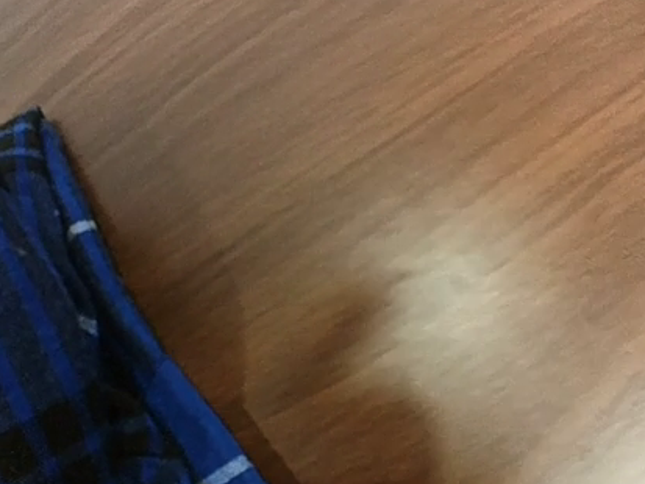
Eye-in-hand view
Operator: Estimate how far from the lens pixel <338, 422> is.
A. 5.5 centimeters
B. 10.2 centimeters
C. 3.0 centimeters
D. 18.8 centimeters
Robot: B.
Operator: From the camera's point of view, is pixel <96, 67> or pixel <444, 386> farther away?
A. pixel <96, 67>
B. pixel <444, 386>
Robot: A.
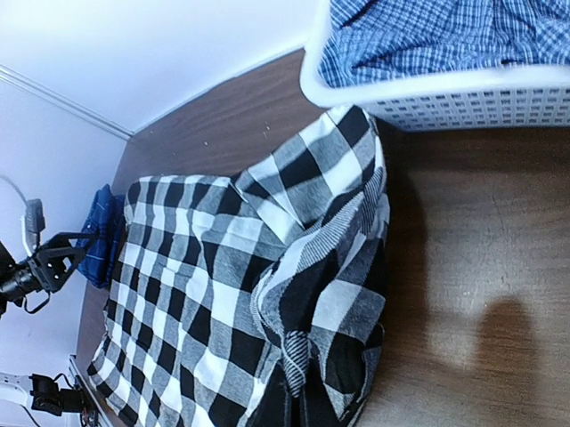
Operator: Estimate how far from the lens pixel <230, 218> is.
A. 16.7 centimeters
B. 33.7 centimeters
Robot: B.
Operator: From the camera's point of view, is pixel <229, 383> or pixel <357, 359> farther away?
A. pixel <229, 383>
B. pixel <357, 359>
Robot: A.
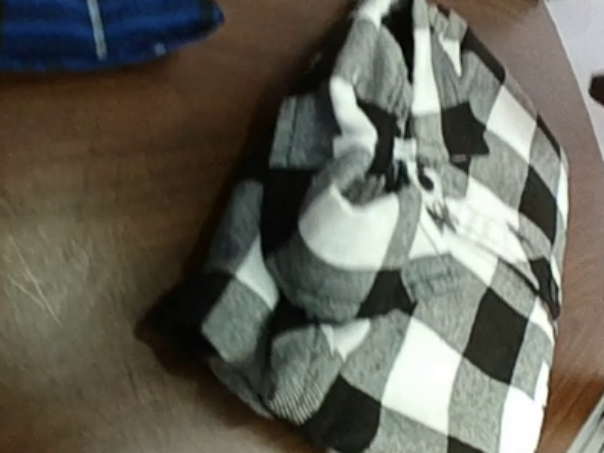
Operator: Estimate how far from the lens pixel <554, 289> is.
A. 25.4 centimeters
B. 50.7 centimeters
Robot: A.
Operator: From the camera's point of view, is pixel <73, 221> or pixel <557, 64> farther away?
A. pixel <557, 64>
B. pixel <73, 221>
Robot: A.
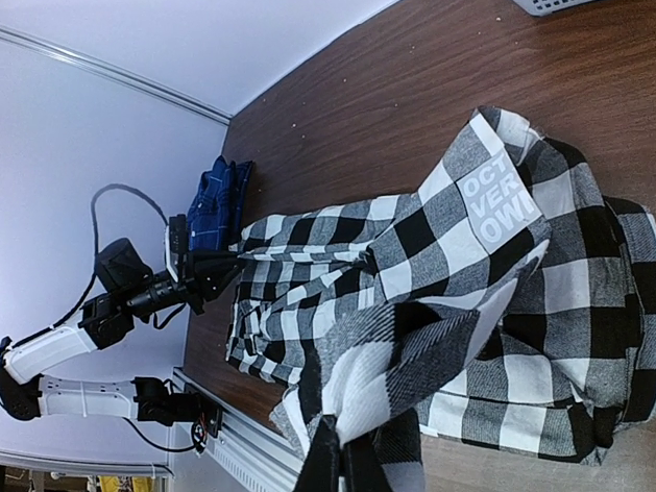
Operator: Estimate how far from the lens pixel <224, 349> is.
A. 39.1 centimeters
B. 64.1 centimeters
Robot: B.
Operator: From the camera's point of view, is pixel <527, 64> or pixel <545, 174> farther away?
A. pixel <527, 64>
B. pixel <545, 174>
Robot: A.
